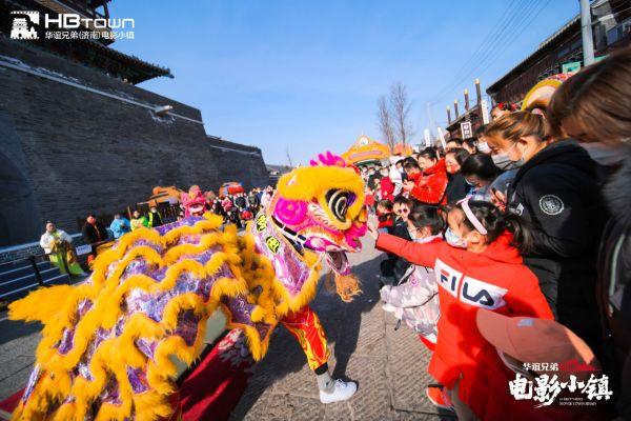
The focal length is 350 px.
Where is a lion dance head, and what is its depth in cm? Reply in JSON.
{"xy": [323, 213], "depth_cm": 190.8}
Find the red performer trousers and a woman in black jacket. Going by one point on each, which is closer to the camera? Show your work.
Red performer trousers: pixel (308, 335), depth ≈ 209.9 cm
Woman in black jacket: pixel (557, 217), depth ≈ 141.3 cm
Comparison: 141.3 < 209.9
Closer: woman in black jacket
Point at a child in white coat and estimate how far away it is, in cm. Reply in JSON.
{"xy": [419, 280], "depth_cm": 233.8}
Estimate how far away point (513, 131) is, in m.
1.962
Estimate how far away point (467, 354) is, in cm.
165.0
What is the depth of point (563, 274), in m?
1.453
